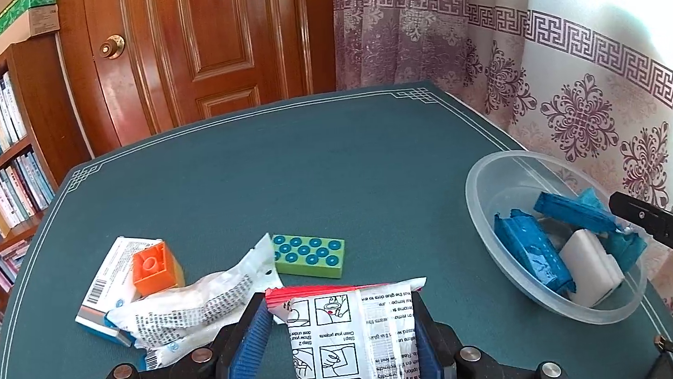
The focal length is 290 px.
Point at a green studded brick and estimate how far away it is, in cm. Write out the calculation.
Pixel: (309, 256)
Opposite edges: (305, 275), (309, 236)
Span in the image = sqrt((309 - 305)**2 + (275 - 236)**2) = 39 px
Physical span ~ 3.2 cm
Distance from the camera = focal length * physical span / span in the image = 290 * 3.2 / 39 = 23.8 cm
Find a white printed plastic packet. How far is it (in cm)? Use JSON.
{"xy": [168, 315], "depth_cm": 14.7}
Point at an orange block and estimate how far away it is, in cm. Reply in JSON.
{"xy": [158, 271], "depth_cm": 18.6}
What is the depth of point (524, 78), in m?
0.322
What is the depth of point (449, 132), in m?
0.388
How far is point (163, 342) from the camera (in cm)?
14.6
